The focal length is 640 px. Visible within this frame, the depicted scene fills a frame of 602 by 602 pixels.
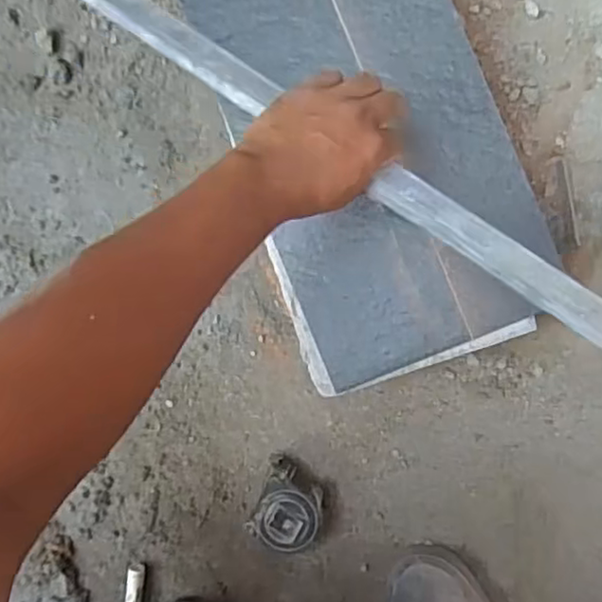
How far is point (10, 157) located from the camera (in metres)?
0.730

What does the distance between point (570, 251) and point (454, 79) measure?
198 mm

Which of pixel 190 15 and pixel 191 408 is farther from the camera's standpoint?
pixel 191 408

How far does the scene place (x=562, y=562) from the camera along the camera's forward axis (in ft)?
1.995

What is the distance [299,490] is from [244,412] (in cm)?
9.6

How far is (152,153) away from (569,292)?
0.459 metres

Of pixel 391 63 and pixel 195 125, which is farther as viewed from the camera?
pixel 195 125

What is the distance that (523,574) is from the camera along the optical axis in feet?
2.020

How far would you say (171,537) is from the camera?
2.281ft

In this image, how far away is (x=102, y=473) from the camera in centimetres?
71.4

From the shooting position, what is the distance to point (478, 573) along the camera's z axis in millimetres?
622

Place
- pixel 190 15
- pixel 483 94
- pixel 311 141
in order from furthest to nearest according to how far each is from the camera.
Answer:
pixel 190 15, pixel 483 94, pixel 311 141

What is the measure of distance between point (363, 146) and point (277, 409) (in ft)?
1.058

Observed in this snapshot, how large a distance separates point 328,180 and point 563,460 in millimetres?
374

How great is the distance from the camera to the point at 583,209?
0.583 metres

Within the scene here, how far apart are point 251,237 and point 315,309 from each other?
0.174 m

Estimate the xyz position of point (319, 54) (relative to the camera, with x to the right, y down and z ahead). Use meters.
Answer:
(0.017, -0.214, 0.553)

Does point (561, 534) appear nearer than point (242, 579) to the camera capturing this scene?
Yes

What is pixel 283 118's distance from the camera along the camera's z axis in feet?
1.414

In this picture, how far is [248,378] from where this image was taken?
2.181ft

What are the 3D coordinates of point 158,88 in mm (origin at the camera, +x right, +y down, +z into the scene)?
(-144, -222, 691)

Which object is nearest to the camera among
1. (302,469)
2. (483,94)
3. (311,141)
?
(311,141)

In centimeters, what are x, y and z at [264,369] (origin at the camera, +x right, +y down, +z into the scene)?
(-3.3, 6.8, 65.9)
